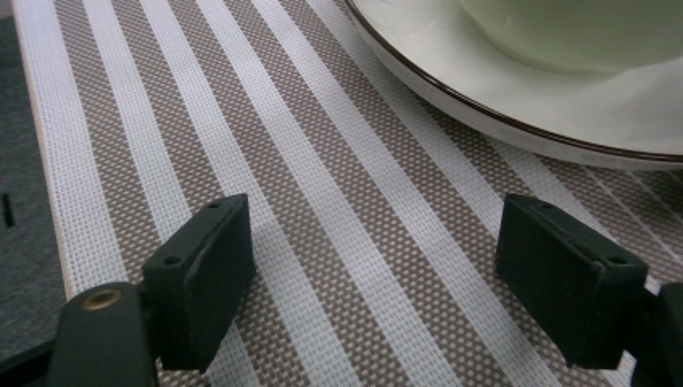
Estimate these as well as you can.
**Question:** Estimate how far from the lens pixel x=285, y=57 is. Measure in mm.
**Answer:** Pixel x=285, y=57 sits about 145 millimeters away.

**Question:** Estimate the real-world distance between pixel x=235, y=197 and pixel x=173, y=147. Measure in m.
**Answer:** roughly 0.052 meters

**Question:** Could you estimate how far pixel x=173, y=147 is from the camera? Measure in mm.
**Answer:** I'd estimate 122 millimeters.

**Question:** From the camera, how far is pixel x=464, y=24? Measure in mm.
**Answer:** Somewhere near 155 millimeters.

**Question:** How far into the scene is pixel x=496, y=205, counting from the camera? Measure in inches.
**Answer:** That's 4.5 inches.

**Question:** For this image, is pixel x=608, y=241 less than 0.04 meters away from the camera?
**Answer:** Nope

